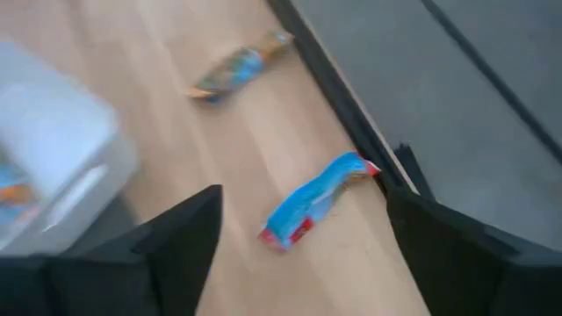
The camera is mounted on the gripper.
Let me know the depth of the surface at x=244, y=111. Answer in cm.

32.6 centimetres

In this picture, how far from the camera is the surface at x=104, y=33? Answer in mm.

351 millimetres

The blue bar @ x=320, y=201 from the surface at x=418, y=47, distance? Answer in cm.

154.5 centimetres

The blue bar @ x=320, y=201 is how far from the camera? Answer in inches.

10.7 inches

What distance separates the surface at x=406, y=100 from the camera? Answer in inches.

54.1 inches

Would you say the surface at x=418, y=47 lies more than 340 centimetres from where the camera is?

No

